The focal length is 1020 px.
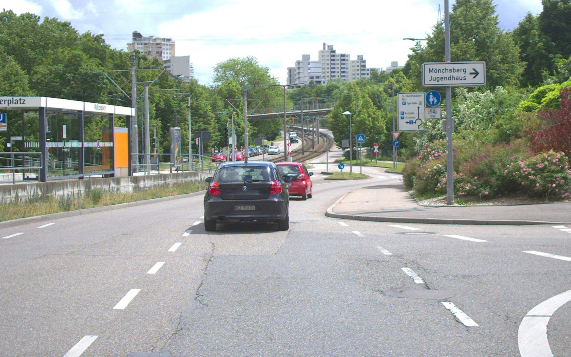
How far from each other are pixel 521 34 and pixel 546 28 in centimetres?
1091

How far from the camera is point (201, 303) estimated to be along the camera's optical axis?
35.7 feet

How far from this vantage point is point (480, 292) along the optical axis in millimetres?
11788

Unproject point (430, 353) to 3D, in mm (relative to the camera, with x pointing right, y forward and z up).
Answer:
(1181, 8180, -1426)

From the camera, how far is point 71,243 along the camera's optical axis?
17.9 m

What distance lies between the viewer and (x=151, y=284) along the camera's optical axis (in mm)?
12361

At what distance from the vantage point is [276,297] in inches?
443

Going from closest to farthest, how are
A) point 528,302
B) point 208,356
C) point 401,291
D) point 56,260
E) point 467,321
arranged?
point 208,356, point 467,321, point 528,302, point 401,291, point 56,260

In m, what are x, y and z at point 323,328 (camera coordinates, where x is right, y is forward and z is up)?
(0.37, 9.35, -1.40)

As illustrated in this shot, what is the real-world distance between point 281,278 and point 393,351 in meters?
4.81

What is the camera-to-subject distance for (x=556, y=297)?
1117cm

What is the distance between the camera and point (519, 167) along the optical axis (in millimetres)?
25925

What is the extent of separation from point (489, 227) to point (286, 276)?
8.90 meters

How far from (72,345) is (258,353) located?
1.57 meters

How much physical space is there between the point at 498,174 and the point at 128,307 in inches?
689

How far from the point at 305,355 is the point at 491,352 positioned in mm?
1510

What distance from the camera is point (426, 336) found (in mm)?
9004

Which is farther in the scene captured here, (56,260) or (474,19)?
(474,19)

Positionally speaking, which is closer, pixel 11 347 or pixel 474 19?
pixel 11 347

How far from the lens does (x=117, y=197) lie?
3179 centimetres

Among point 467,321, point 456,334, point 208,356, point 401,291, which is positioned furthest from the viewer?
point 401,291

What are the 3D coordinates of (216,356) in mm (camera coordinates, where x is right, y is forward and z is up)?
(-533, 8035, -1422)

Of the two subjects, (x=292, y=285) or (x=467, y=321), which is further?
(x=292, y=285)
